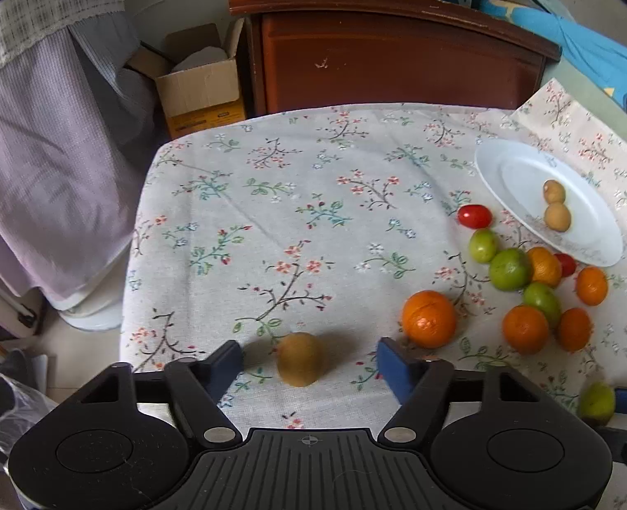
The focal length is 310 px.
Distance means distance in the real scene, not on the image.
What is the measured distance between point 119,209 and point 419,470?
1.618ft

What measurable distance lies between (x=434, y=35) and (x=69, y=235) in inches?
22.87

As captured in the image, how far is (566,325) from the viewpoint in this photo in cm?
15.1

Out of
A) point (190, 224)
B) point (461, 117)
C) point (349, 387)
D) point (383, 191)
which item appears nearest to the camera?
point (349, 387)

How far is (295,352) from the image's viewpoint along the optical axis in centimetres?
14.2

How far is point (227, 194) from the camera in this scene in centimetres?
25.8

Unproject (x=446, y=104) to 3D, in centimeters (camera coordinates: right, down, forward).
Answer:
(19.1, -21.9, 37.7)

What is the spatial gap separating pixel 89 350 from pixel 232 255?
522 millimetres

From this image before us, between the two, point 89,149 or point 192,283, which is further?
point 89,149

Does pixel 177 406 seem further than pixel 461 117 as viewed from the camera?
No

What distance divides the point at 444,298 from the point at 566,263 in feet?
0.46

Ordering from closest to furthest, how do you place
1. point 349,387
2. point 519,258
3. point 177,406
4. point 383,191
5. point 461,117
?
point 177,406
point 349,387
point 519,258
point 383,191
point 461,117

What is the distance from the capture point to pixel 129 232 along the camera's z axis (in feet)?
1.42

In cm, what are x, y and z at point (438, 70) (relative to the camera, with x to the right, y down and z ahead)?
(16.5, -24.7, 33.2)

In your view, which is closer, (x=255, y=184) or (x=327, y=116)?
(x=255, y=184)

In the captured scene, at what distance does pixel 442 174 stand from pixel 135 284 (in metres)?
0.29

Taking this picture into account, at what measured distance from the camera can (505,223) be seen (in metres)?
0.24

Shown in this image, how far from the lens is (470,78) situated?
0.35 metres

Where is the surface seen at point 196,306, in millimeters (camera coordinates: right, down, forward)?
(-74, 32, 183)

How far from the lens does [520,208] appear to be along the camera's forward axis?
0.789ft

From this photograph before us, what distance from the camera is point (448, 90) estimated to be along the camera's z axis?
0.36 metres

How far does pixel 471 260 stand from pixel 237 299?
0.17m

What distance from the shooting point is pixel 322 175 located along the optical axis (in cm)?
27.6
